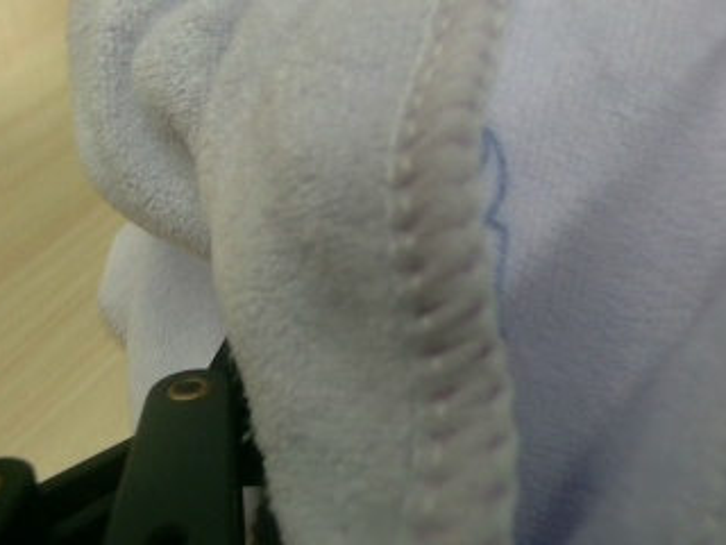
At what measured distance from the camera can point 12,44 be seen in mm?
245

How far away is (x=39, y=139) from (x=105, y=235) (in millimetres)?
60

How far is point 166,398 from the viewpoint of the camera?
78 millimetres

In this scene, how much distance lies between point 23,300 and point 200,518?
18.8cm

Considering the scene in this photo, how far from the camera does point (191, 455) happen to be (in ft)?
0.213

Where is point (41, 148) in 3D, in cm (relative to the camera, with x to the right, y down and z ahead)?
(-14.9, -5.7, 22.6)

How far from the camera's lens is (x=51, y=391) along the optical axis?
188mm

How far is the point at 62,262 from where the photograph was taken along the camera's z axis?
208 millimetres

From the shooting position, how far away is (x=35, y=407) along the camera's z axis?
0.184 m

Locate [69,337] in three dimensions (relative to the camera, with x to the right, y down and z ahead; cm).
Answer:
(-11.9, 2.6, 19.7)

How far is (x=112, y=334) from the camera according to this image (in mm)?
201

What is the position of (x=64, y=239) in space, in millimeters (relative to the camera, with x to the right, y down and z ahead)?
(-130, -14, 212)

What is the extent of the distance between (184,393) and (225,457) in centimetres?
1.9

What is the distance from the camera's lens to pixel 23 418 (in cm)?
18.2

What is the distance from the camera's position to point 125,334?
19.5 cm
